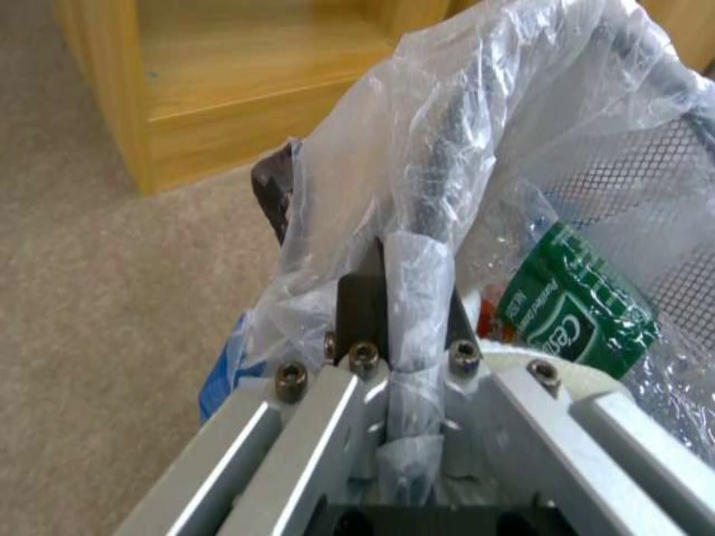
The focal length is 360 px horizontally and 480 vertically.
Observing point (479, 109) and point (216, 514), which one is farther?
point (479, 109)

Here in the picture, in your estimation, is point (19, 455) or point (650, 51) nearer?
point (650, 51)

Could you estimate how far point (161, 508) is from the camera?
0.065m

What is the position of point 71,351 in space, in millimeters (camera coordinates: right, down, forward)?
(-295, 63, 372)

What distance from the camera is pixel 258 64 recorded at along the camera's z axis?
571 millimetres

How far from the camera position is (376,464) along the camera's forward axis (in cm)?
9.3

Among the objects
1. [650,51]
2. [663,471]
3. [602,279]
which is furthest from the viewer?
[602,279]

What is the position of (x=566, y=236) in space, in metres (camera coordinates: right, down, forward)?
(0.111, -0.013, 0.190)

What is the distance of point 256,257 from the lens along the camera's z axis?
0.503 m

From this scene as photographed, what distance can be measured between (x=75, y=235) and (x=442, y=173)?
488mm

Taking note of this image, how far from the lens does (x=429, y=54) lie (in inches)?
5.09

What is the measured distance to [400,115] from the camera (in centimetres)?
12.7

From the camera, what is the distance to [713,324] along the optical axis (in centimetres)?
19.1

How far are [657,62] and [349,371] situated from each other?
0.158 metres

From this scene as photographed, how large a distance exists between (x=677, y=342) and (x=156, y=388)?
43.1cm

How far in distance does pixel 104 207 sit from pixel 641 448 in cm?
55.9

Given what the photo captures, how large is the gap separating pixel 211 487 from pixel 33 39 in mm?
737

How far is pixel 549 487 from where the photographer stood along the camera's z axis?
6.9cm

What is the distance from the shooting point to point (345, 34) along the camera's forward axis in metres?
0.727

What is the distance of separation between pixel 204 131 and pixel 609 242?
483 mm

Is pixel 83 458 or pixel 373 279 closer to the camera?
pixel 373 279

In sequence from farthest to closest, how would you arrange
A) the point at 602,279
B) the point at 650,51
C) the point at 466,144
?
the point at 602,279, the point at 650,51, the point at 466,144

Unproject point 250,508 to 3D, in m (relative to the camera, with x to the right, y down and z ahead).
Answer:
(-0.018, 0.031, 0.063)
